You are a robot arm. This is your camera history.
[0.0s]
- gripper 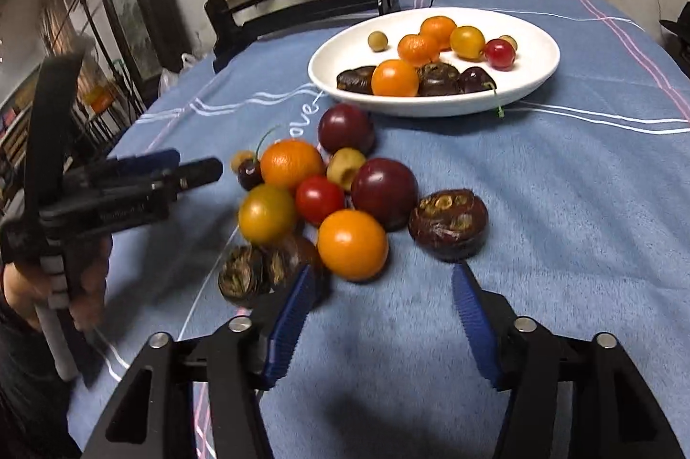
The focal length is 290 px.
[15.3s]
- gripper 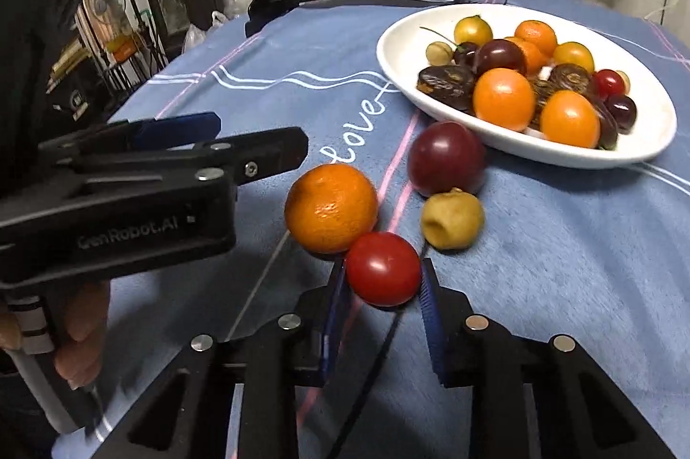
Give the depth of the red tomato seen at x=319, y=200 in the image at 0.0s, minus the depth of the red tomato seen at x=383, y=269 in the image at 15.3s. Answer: 5.6 centimeters
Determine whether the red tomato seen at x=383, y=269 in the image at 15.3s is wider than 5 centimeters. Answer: No
